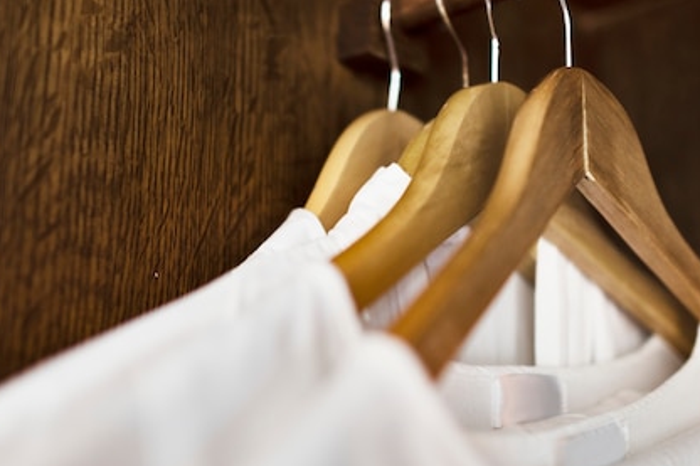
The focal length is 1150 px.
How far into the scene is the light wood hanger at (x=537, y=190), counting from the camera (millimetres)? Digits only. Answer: 594
